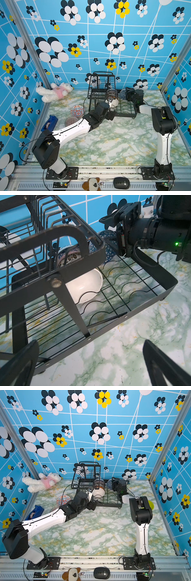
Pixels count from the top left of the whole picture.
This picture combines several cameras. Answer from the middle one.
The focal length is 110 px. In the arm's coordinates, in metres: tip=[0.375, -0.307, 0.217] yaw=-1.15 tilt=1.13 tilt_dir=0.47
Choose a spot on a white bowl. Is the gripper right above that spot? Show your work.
White bowl: pixel (85, 287)
Where the gripper would land: (99, 363)
Offset right in the image ≈ -0.027 m
Offset up in the image ≈ 0.186 m
Image right, in the arm's axes = (cos(yaw), sin(yaw)) = (cos(-1.15), sin(-1.15)) = (0.408, -0.913)
Image up, in the arm's axes = (-sin(yaw), cos(yaw)) = (0.913, 0.408)
Move = offset right · image right + offset up · image up = -0.027 · (0.408, -0.913) + 0.186 · (0.913, 0.408) = (0.159, 0.101) m
New position = tip + move = (0.375, -0.307) + (0.159, 0.101) = (0.534, -0.206) m
Distance to move = √(0.159² + 0.101²) = 0.188 m
Lined up (within 0.02 m)? 0.188 ≥ 0.02, so no
